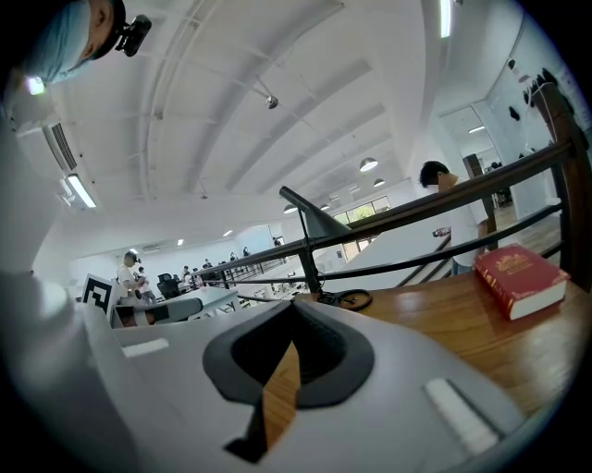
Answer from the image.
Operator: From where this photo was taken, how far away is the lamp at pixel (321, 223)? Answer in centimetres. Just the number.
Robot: 52
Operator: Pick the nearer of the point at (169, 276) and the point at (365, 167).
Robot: point at (169, 276)
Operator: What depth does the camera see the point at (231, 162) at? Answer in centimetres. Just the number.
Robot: 388
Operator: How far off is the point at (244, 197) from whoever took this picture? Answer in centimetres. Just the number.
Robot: 604
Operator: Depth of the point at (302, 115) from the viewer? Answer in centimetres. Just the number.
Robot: 289
